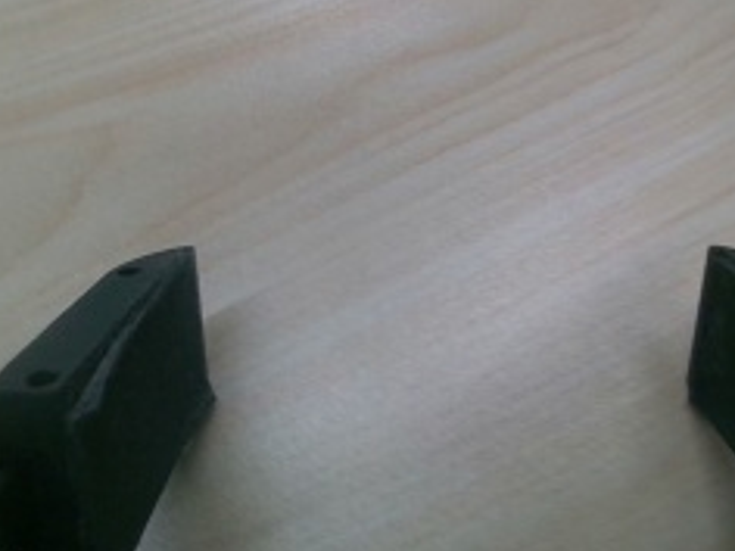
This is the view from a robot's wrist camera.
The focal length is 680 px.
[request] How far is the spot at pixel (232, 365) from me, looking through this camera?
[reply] 10.8 centimetres.
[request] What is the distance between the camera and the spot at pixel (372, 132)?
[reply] 12.6 centimetres.
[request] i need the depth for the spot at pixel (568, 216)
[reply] 11.8 centimetres.
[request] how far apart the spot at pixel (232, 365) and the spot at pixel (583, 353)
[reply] 5.6 centimetres.
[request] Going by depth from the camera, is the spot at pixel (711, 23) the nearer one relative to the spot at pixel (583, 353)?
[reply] No.
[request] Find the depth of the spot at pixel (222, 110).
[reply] 12.8 centimetres.
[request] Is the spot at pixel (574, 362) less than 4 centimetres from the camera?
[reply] No.
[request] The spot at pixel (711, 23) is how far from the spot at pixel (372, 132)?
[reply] 7.6 centimetres.
